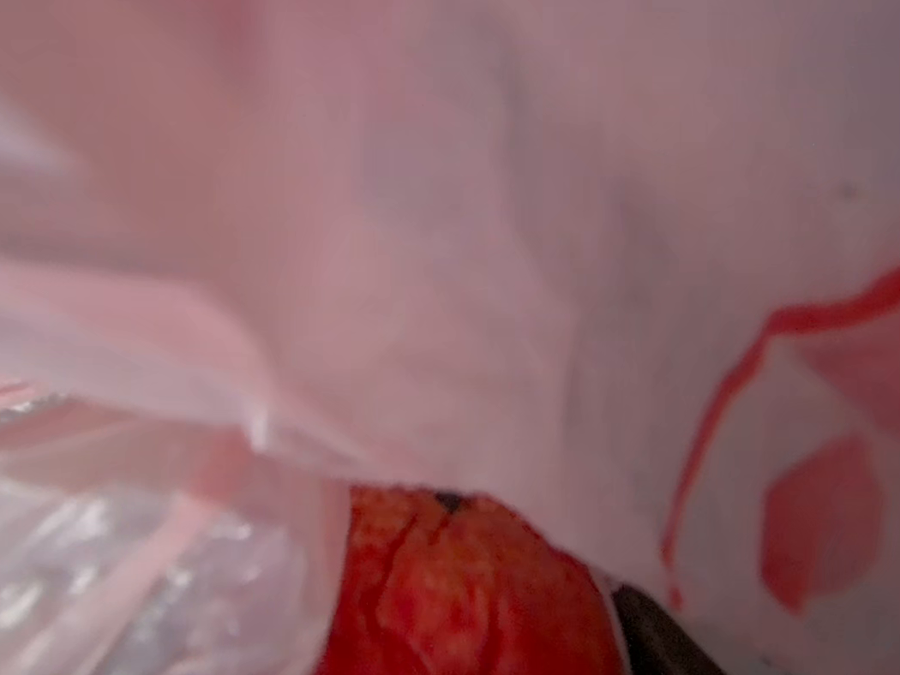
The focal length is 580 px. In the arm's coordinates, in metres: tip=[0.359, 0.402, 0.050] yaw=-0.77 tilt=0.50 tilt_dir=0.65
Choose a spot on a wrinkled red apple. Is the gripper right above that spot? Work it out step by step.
Wrinkled red apple: at (458, 654)
Where the gripper would land: (409, 611)
Gap right in the picture ≈ 0.006 m
Gap up in the picture ≈ 0.004 m
Picture right, in the arm's axes = (cos(yaw), sin(yaw)) = (cos(-0.77), sin(-0.77)) = (0.718, -0.696)
Picture up, in the arm's axes = (-sin(yaw), cos(yaw)) = (0.696, 0.718)
Move = gap right * picture right + gap up * picture up = 0.006 * (0.718, -0.696) + 0.004 * (0.696, 0.718) = (0.007, -0.001) m
New position = tip + move = (0.359, 0.402) + (0.007, -0.001) = (0.366, 0.401) m
Distance to move = sqrt(0.007^2 + (-0.001)^2) = 0.007 m
Lined up (within 0.02 m)? 0.007 < 0.02, so yes
